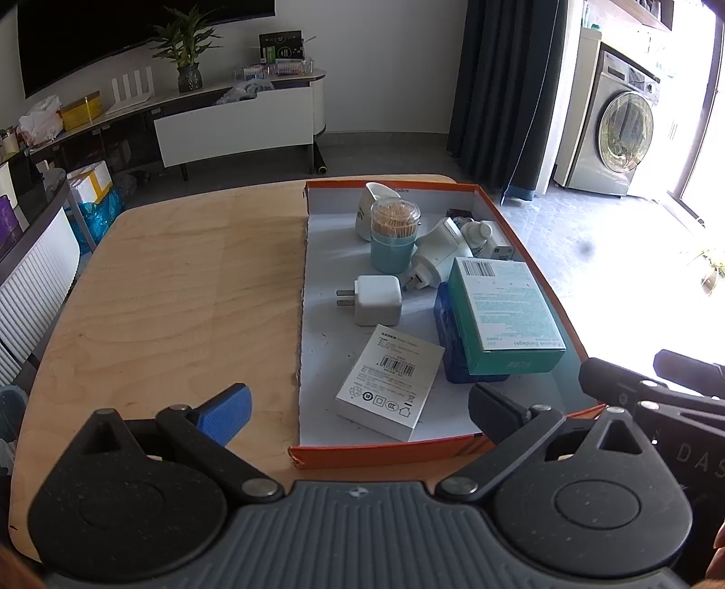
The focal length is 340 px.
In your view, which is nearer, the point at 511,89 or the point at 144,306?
the point at 144,306

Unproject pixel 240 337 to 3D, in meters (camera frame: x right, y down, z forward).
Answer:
(-0.106, 0.025, 0.283)

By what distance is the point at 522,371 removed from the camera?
220 mm

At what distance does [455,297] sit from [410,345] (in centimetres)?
5.4

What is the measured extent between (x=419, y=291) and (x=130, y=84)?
164.7 cm

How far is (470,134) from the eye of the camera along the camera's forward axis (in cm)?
126.4

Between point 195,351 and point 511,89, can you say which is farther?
point 511,89

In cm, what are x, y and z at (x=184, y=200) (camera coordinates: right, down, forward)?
(-27.8, -17.1, 45.9)

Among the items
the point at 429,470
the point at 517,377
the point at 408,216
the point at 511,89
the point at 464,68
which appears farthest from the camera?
the point at 464,68

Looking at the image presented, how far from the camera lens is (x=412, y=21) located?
1.128 m

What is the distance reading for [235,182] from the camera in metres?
1.281

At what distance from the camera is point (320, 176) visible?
1319 mm

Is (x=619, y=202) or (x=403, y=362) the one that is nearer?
(x=403, y=362)

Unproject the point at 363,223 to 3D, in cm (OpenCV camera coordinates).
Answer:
(0.2, -9.4, 36.1)

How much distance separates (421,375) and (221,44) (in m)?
1.607

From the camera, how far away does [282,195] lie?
1.514ft

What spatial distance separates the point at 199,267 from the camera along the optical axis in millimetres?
348

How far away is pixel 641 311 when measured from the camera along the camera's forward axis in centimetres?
89.5

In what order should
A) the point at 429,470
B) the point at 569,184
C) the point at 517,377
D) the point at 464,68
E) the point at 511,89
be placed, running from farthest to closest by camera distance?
the point at 569,184
the point at 464,68
the point at 511,89
the point at 517,377
the point at 429,470

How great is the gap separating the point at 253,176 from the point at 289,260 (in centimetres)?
115.5

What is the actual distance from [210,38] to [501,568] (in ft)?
5.405

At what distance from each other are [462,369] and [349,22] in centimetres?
159.1

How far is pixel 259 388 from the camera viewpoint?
0.250 meters
